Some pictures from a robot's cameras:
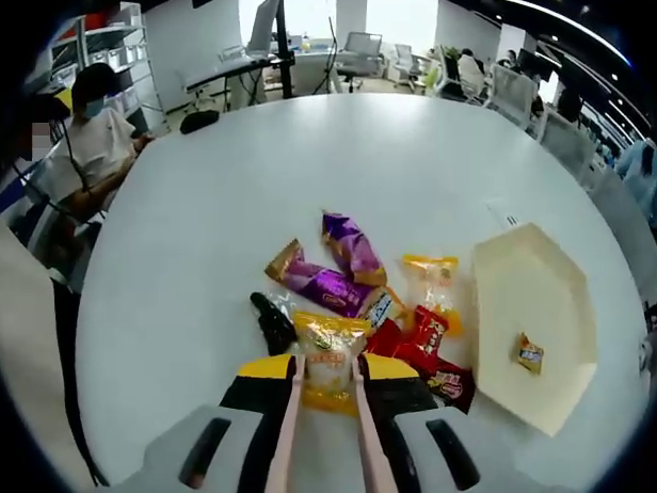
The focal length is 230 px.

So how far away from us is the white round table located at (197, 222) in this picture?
Roughly 222 millimeters from the viewpoint.
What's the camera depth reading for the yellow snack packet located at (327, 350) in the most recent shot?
Somewhere near 128 millimeters.
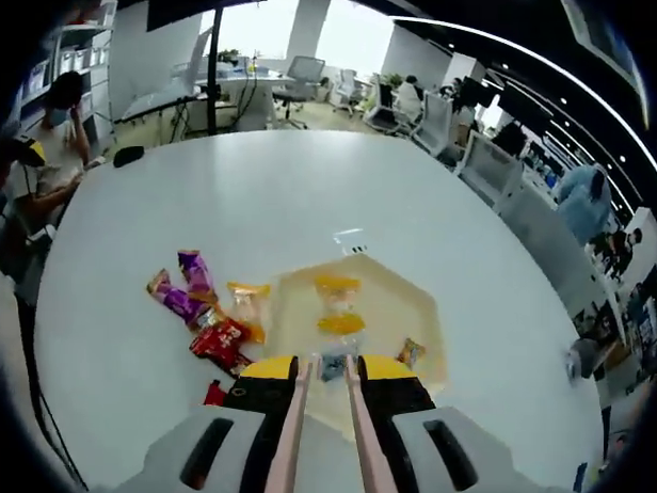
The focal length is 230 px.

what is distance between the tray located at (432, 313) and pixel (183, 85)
I'd say 891 millimeters.
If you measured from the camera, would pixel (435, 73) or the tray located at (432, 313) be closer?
It looks like the tray located at (432, 313) is nearer.
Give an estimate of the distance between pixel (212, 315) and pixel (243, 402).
~183 millimeters
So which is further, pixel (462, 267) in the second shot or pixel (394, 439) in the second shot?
The more distant is pixel (462, 267) in the second shot.
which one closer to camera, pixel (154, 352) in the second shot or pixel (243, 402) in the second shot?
Pretty sure it's pixel (243, 402) in the second shot.
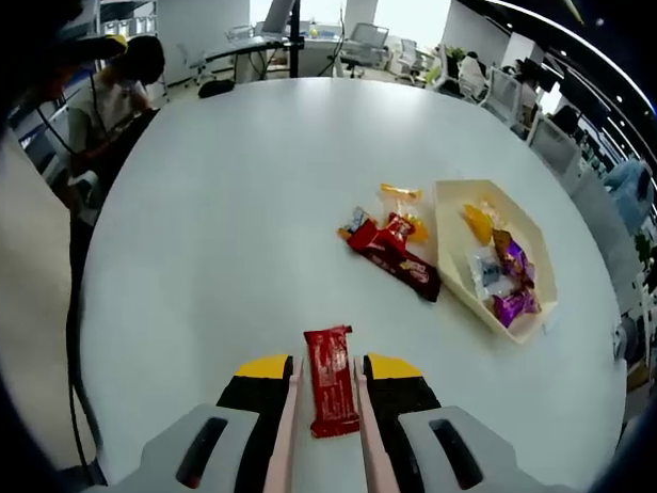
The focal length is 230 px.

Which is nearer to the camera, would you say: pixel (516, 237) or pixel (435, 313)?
Pixel (435, 313), I think.
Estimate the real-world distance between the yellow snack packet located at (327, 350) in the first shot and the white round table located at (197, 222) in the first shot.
Close to 196 millimeters.
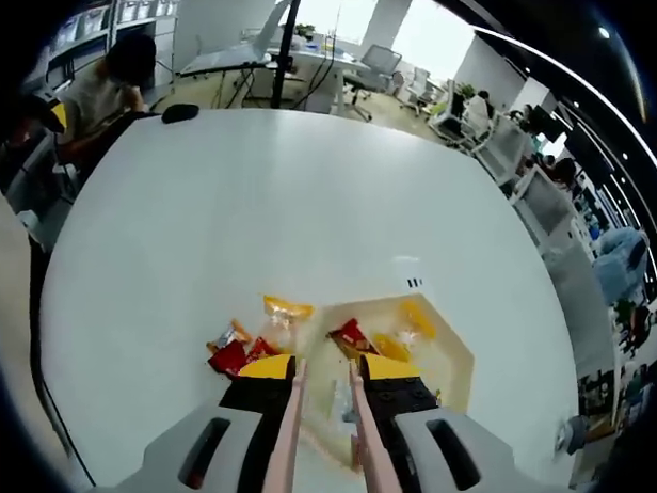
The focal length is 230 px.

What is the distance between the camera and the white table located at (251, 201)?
That's 304 millimeters.
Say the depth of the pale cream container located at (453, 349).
Close to 219 millimeters.
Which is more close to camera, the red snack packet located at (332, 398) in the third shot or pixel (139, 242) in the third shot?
That's the red snack packet located at (332, 398) in the third shot.
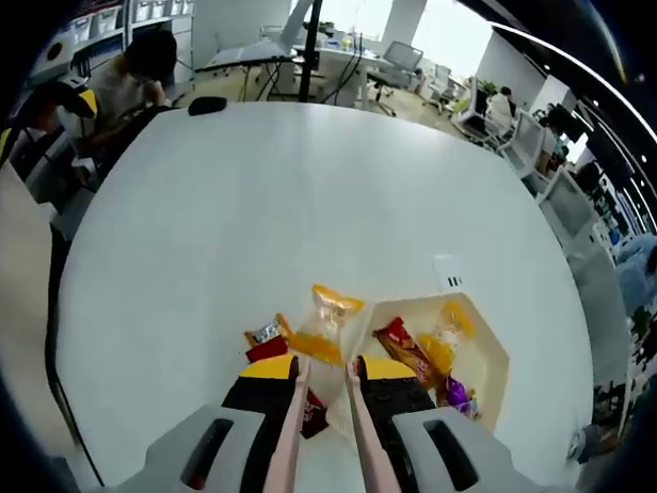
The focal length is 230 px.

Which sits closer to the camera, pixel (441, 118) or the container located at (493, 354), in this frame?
Going with the container located at (493, 354).
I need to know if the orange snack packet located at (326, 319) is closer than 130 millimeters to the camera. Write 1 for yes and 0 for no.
0
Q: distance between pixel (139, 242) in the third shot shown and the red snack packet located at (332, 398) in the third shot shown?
Just about 252 millimeters.
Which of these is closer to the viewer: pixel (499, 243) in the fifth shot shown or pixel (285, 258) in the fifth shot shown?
That's pixel (285, 258) in the fifth shot shown.
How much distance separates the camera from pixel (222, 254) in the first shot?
Around 196 millimeters.
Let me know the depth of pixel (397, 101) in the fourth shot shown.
It's roughly 3581 millimeters from the lens.
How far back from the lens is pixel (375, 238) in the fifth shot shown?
I'd estimate 287 millimeters.
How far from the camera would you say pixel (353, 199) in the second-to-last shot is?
Depth: 359 millimeters.
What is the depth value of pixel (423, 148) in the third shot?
Close to 334 millimeters.
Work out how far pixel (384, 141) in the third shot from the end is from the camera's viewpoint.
The depth is 328 millimeters.
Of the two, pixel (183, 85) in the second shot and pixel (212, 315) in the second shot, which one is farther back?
Pixel (183, 85) in the second shot sits farther back.
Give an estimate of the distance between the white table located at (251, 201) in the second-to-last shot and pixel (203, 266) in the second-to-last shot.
Looks like 118 millimeters.
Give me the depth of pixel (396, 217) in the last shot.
Looks like 316 millimeters.
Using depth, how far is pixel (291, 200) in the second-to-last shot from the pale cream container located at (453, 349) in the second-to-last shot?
The distance is about 298 millimeters.
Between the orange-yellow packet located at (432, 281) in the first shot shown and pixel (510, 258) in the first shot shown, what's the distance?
I get 106 millimeters.
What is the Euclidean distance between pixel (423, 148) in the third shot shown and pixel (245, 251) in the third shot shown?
roughly 322 millimeters
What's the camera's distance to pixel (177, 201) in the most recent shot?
Somewhere near 263 millimeters.
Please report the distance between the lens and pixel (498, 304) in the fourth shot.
About 315 millimeters from the camera.
